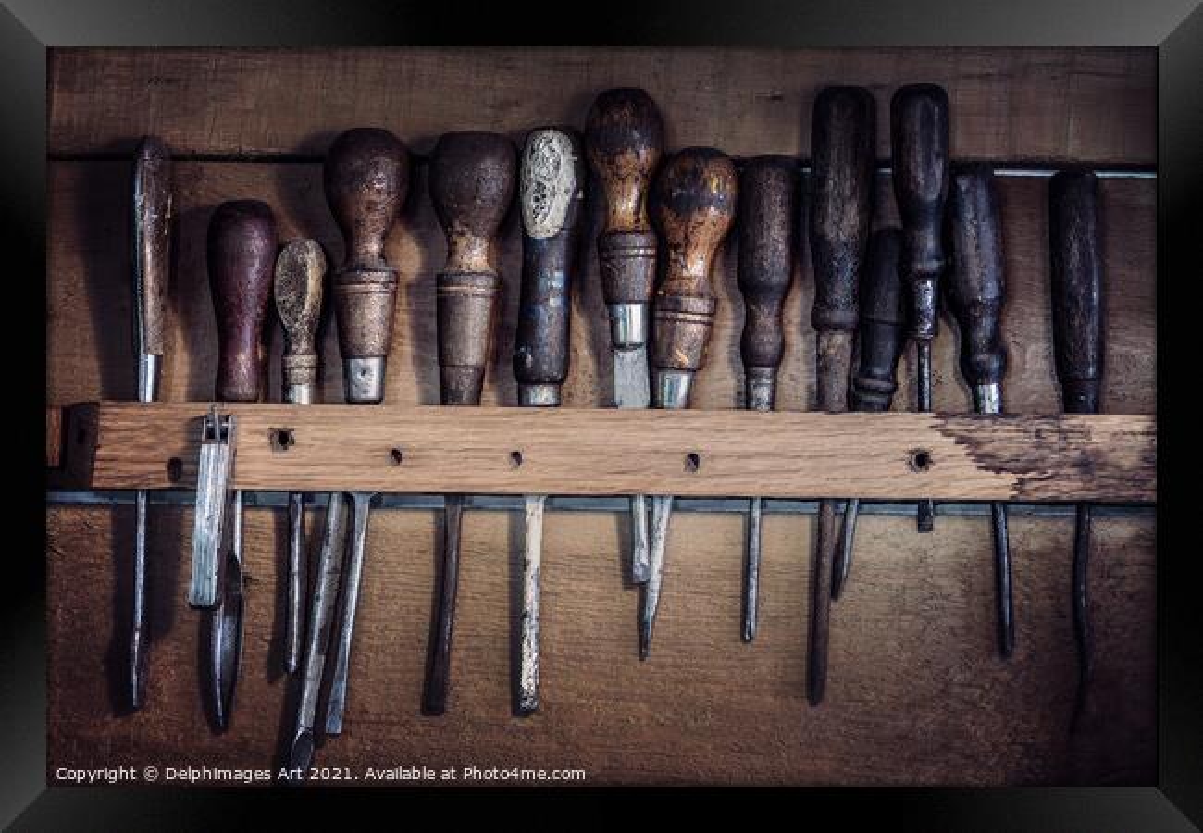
Q1. Give your best guess for how wide the worn wooden handle near <548, 261> is. Report lengths in centimetres. Digits only.
A1. 2.3

Q2. I need the length of the worn wooden handle near <548, 261>. Report lengths in centimetres. Digits only.
A2. 12.0

Q3. I'd like the distance from the camera to the dark wooden handle near <469, 254>. Report lengths in centimetres. Digits only.
A3. 81.5

Q4. I wonder which is bigger, the hand tool near <835, 304> or the dark wooden handle near <469, 254>.
A4. hand tool

